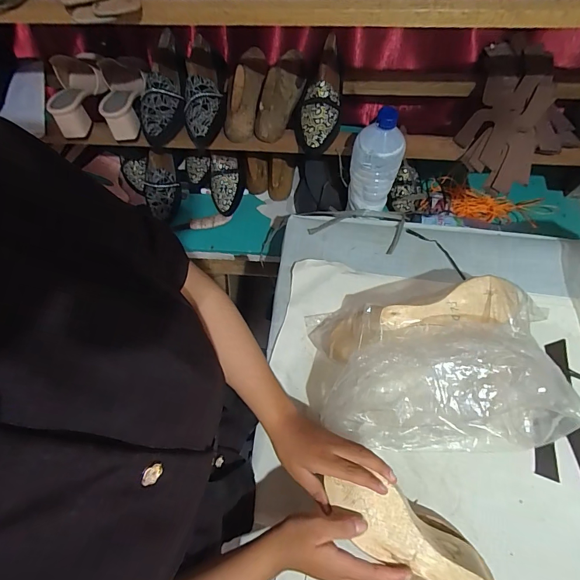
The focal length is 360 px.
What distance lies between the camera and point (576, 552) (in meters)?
0.467

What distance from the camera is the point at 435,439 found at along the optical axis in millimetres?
505

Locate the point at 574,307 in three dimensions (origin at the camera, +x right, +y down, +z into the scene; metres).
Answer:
(0.470, 0.028, 0.595)

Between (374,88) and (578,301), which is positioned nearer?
(578,301)

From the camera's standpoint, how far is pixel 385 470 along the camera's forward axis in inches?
16.16

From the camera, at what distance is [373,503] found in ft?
1.312

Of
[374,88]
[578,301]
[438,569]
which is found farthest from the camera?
[374,88]

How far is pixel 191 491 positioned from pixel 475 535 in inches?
16.82

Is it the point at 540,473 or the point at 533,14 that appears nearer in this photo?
the point at 533,14

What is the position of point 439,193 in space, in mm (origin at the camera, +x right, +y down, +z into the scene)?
(348, -225, 840)

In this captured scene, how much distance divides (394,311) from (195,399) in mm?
303

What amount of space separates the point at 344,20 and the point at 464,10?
14.3 centimetres

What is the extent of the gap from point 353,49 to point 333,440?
761mm

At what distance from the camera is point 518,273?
627 mm

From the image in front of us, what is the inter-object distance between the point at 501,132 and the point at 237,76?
484 mm

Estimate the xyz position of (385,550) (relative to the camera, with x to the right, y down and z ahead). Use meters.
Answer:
(0.102, 0.278, 0.384)

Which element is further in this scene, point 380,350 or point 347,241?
point 347,241

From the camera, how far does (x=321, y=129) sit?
0.645 metres

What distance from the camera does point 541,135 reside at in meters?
0.640

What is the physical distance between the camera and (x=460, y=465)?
20.37 inches

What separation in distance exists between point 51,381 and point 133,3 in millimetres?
461

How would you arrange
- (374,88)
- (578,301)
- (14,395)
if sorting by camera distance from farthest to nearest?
(374,88)
(578,301)
(14,395)

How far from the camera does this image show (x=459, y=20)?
443 mm
